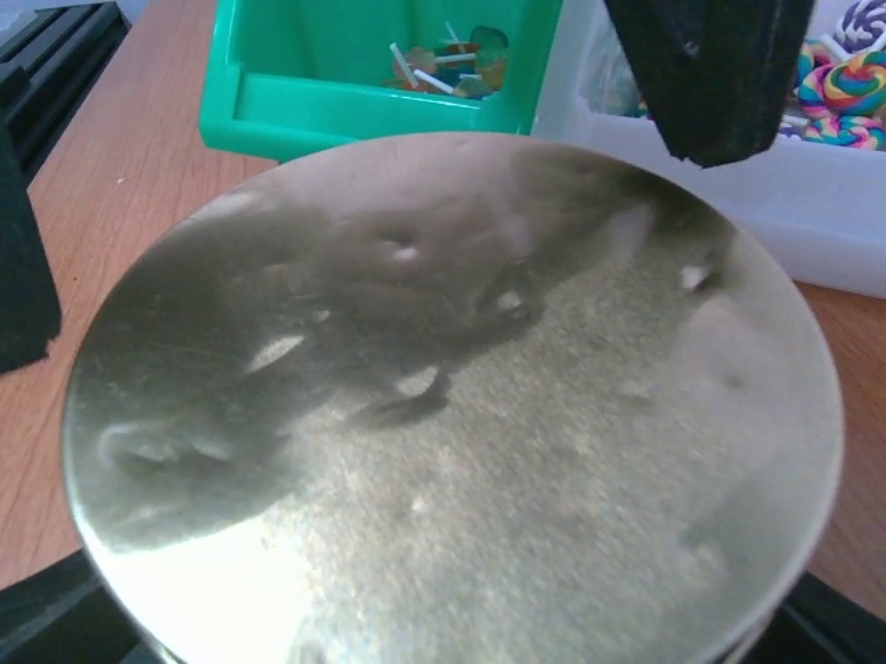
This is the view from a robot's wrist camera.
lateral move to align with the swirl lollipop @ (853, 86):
Right: 15.6 centimeters.
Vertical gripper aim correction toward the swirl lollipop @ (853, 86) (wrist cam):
Up.
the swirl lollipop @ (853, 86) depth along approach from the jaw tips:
16.2 centimeters.
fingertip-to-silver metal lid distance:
4.0 centimeters.
